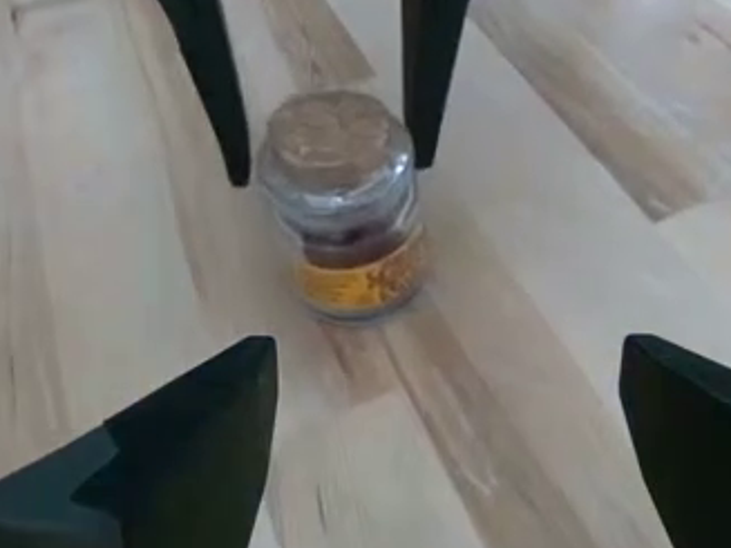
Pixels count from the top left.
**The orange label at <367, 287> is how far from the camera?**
19.6 cm

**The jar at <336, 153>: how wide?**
3.5 cm

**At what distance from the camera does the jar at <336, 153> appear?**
17.5 cm

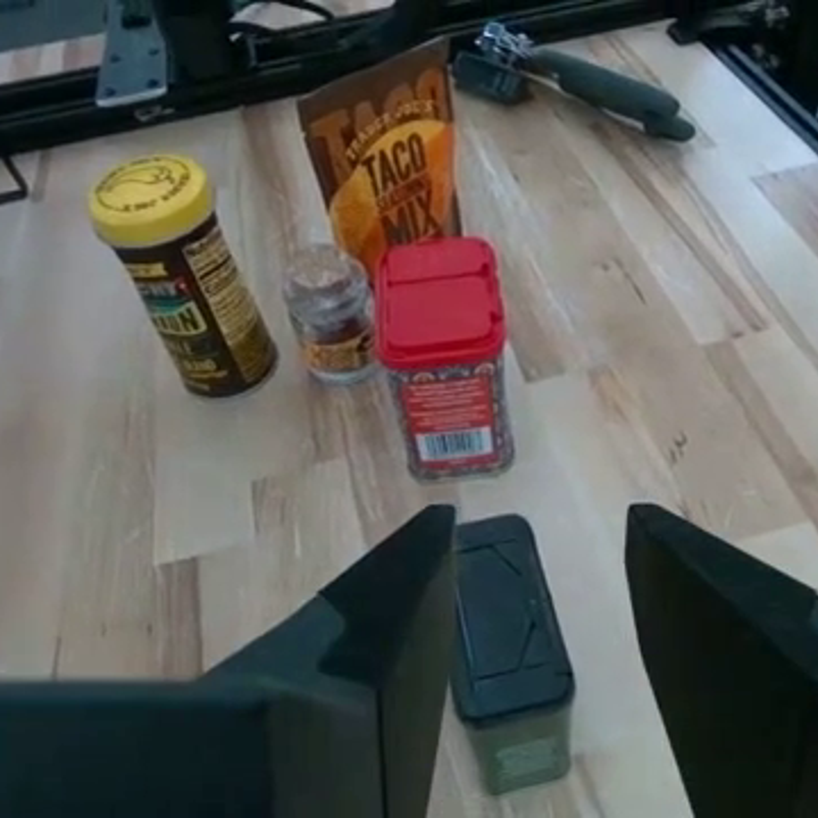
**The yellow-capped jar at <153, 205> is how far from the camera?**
28.6 cm

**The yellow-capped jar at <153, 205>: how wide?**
4.0 cm

